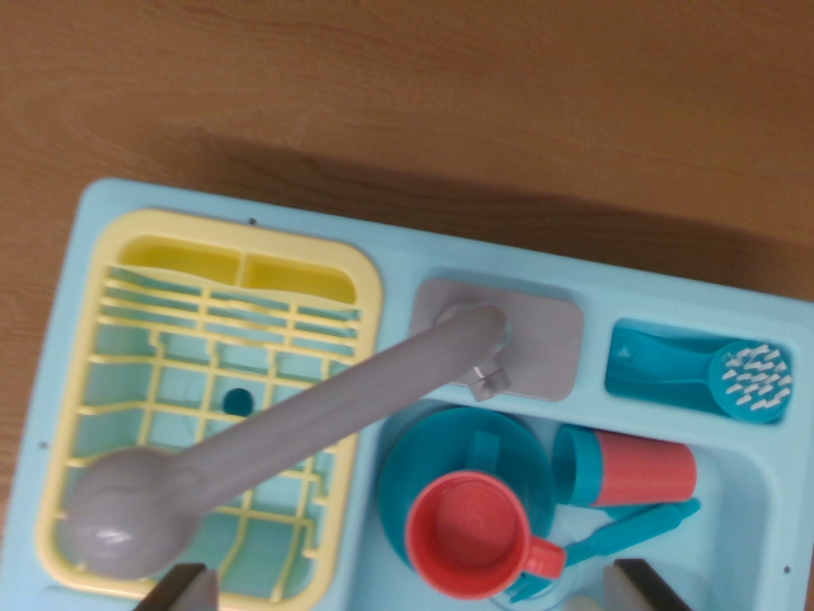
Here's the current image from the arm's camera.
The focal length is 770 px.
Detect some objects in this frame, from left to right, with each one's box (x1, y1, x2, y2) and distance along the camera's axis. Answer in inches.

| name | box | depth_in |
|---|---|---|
| toy kitchen sink | [0, 179, 814, 611] | 16.6 |
| yellow dish rack | [37, 210, 382, 611] | 16.5 |
| gray toy faucet | [67, 304, 509, 579] | 7.2 |
| blue toy bowl | [378, 407, 556, 565] | 16.7 |
| red toy mug | [406, 471, 566, 600] | 16.0 |
| red and blue cup | [552, 425, 697, 507] | 16.0 |
| blue scrub brush | [608, 328, 792, 423] | 15.2 |

